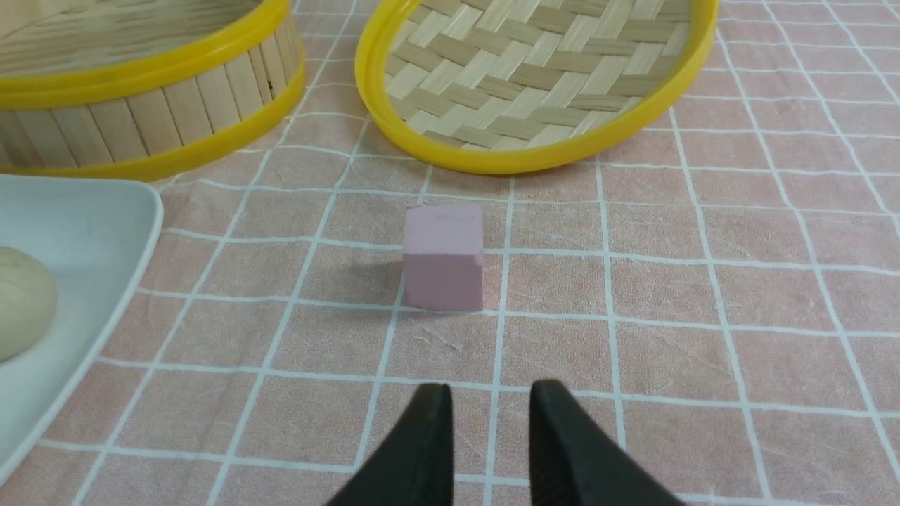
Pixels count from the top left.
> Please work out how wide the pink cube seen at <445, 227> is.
That'd be about 3.4 cm.
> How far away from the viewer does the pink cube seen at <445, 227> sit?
It's about 27.8 cm away.
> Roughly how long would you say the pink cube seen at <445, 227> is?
It's about 4.8 cm long.
